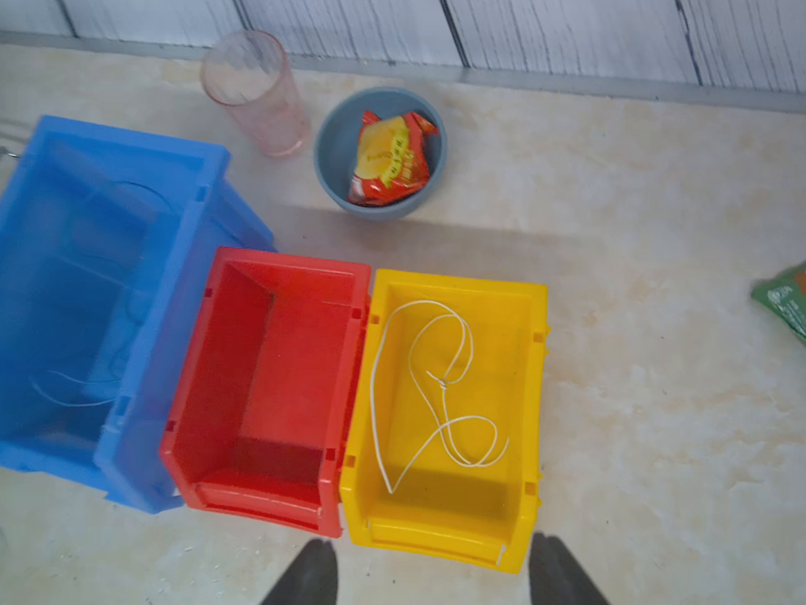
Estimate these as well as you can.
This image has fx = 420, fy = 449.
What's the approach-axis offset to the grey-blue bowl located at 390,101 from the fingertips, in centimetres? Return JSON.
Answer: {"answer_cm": 35.6}
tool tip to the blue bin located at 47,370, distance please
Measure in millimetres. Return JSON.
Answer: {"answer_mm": 386}
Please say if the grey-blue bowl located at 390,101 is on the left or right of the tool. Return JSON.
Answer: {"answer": "left"}
